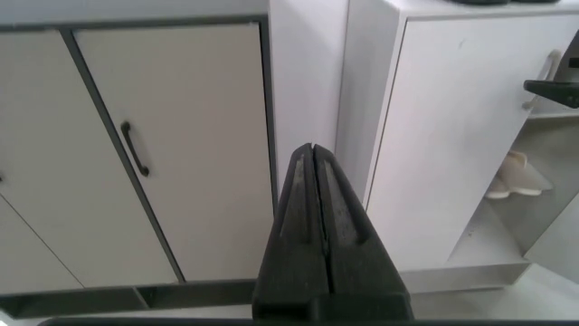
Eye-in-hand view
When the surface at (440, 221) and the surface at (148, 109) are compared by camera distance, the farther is the surface at (440, 221).
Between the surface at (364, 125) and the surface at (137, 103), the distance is 385 mm.
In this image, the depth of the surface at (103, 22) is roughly 365 mm.
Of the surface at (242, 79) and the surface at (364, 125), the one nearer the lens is the surface at (242, 79).
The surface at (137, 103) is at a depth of 427 mm.
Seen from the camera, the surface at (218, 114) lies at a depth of 445 mm.
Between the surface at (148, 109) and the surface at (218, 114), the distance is 101 mm.
